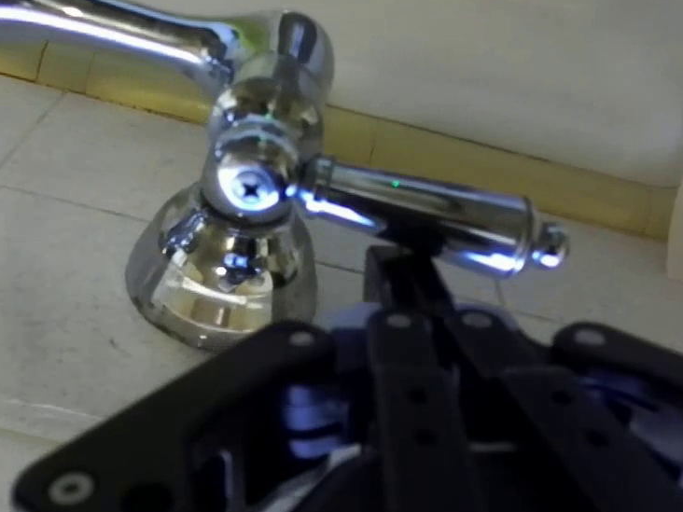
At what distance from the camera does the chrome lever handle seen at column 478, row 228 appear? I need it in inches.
5.8 in
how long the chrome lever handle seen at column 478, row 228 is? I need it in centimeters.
6.0 cm
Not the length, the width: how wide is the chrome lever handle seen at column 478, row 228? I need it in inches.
0.6 in
